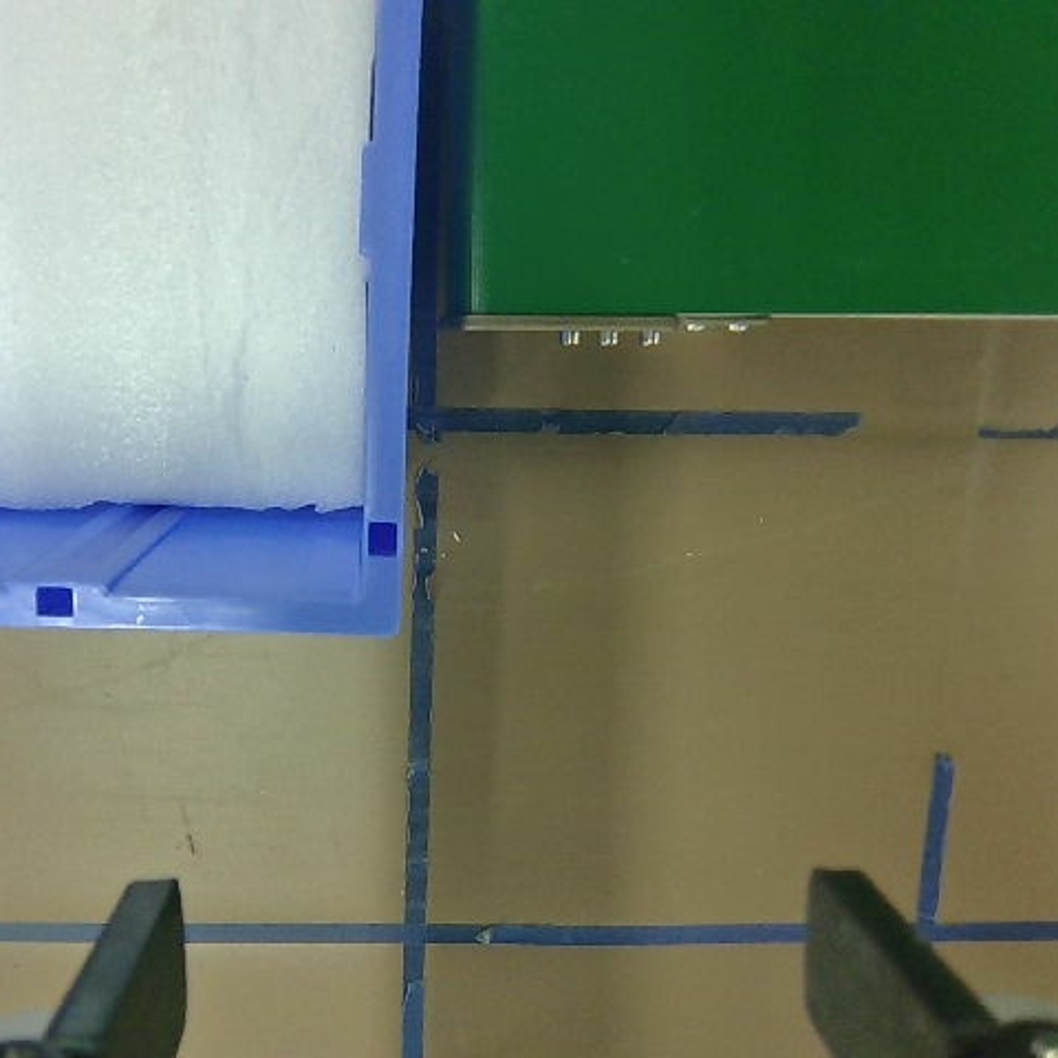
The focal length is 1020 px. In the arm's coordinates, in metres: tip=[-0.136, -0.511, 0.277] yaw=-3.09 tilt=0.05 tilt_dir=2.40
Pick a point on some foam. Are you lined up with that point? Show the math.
Foam: pixel (139, 166)
Where the gripper would land: (419, 570)
Gap right in the picture ≈ -0.101 m
Gap up in the picture ≈ 0.161 m
Picture right, in the arm's axes = (cos(yaw), sin(yaw)) = (cos(-3.09), sin(-3.09)) = (-0.999, -0.052)
Picture up, in the arm's axes = (-sin(yaw), cos(yaw)) = (0.052, -0.999)
Move = gap right × picture right + gap up × picture up = -0.101 × (-0.999, -0.052) + 0.161 × (0.052, -0.999) = (0.109, -0.156) m
Target = tip + move = (-0.136, -0.511) + (0.109, -0.156) = (-0.027, -0.667) m
Length of the move = √(0.109² + (-0.156)²) = 0.190 m
Lined up (within 0.02 m)? 0.190 ≥ 0.02, so no
